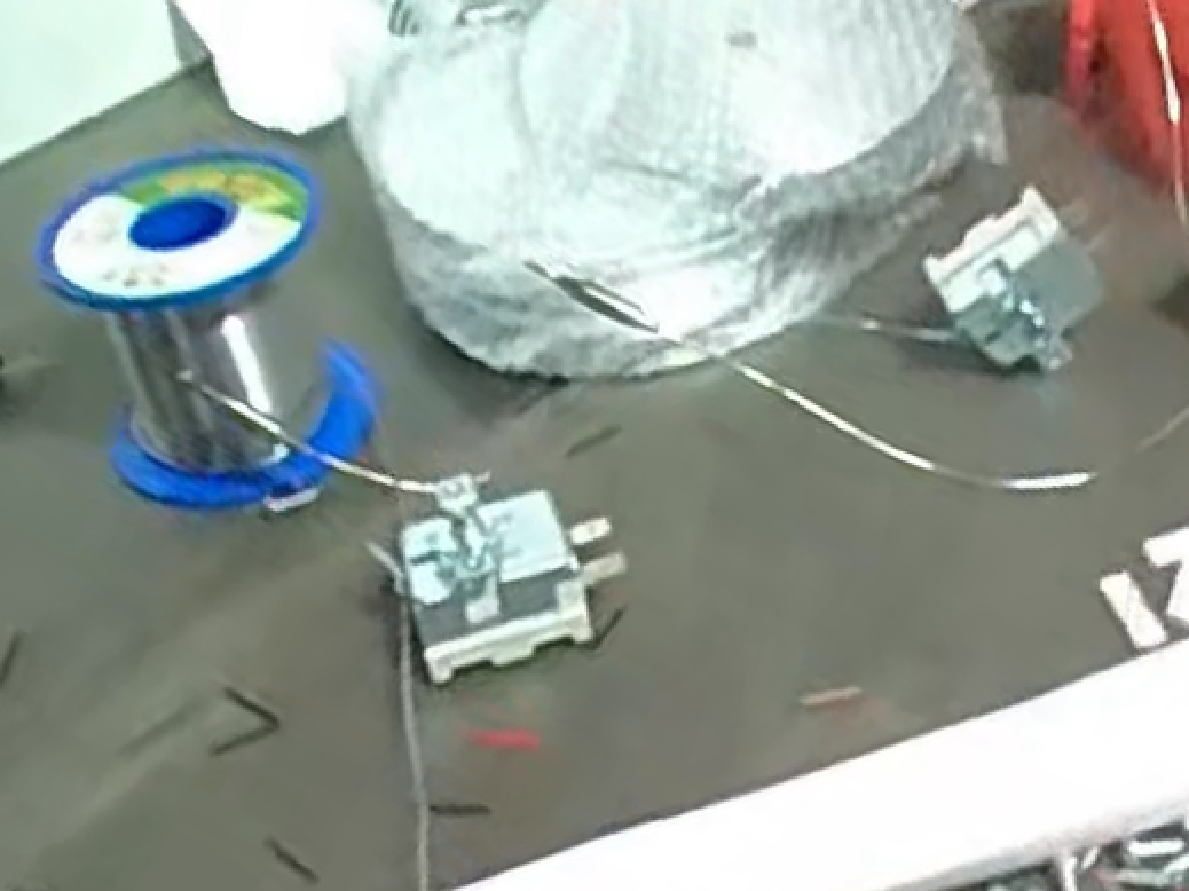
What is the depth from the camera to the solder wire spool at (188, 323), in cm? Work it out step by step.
Edge pixels: (176, 152), (279, 509)
Physical span parallel to the image plane: about 9.1 cm
Apparent span = sqrt((279 - 176)^2 + (509 - 152)^2) = 372 px
Focal length: about 1700 px
Depth = focal length * physical span / apparent span = 1700 * 9.1 / 372 = 41.6 cm
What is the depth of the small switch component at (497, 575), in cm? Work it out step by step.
Edge pixels: (409, 620), (612, 530)
Physical span parallel to the image plane: about 4.9 cm
Apparent span = sqrt((612 - 409)^2 + (620 - 530)^2) = 222 px
Depth = focal length * physical span / apparent span = 1700 * 4.9 / 222 = 37.5 cm
